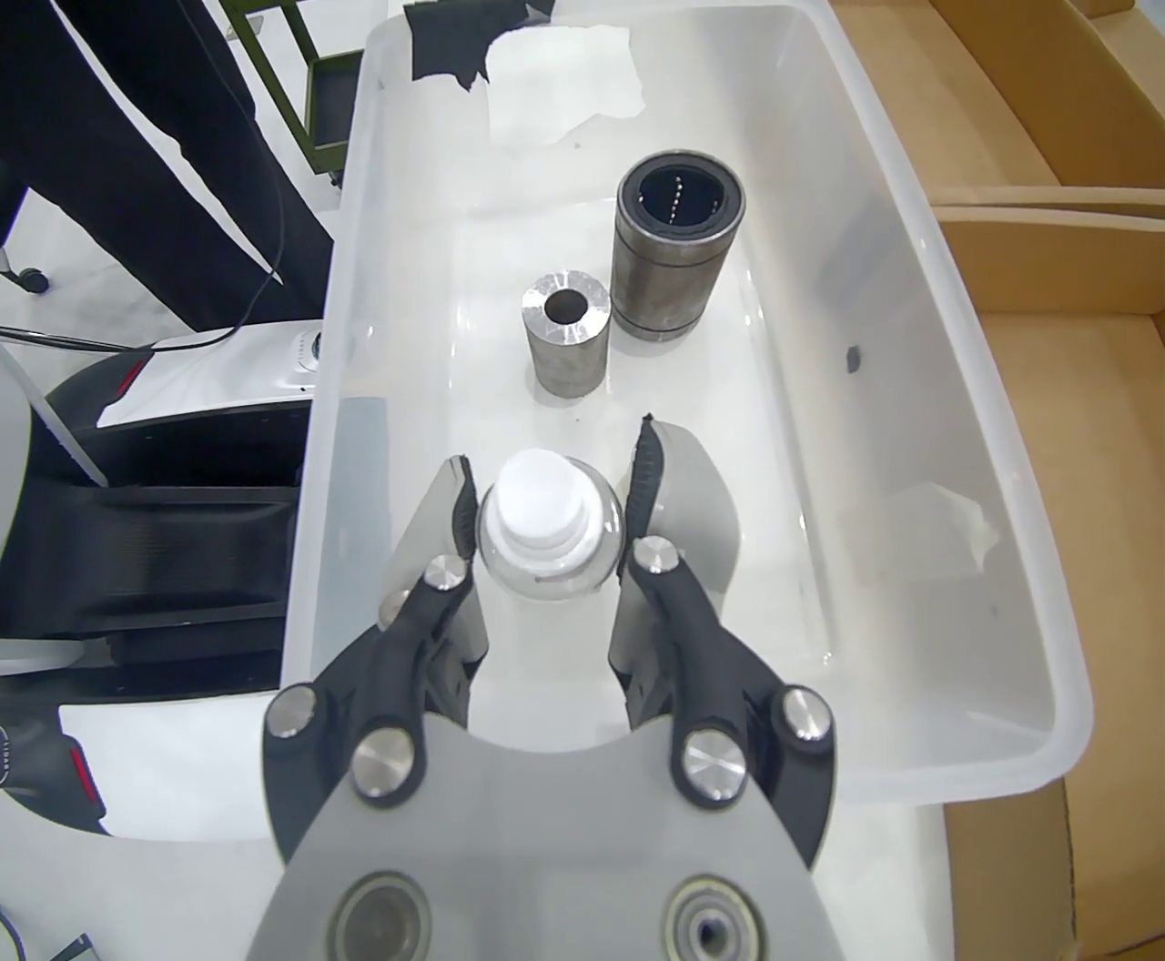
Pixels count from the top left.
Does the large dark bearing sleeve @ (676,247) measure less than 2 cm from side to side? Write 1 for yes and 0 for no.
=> 0
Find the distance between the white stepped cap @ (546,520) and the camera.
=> 9.3 cm.
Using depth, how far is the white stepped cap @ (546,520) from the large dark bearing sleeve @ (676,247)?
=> 12.9 cm.
